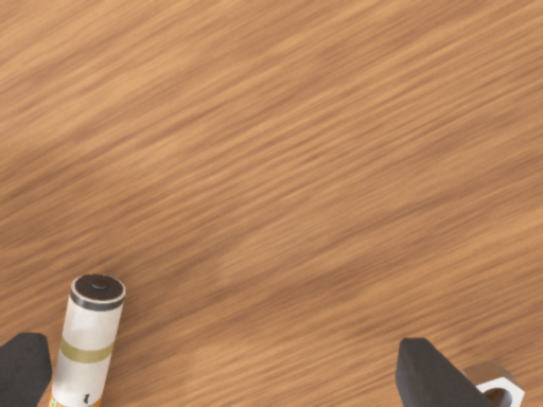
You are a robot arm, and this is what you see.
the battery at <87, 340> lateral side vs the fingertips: left
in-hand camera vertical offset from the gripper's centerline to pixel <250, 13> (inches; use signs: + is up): 4
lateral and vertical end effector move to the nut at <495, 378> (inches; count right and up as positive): [3, 0]
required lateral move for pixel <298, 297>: right
